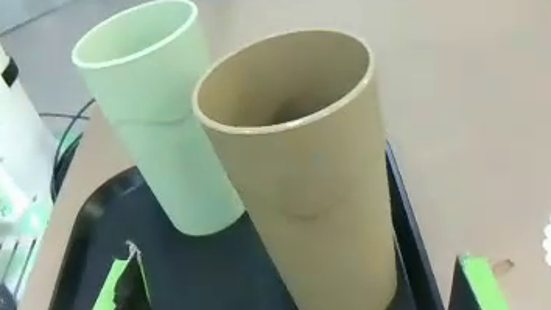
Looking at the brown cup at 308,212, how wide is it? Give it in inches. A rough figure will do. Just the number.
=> 3
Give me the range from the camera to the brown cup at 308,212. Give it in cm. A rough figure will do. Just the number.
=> 25
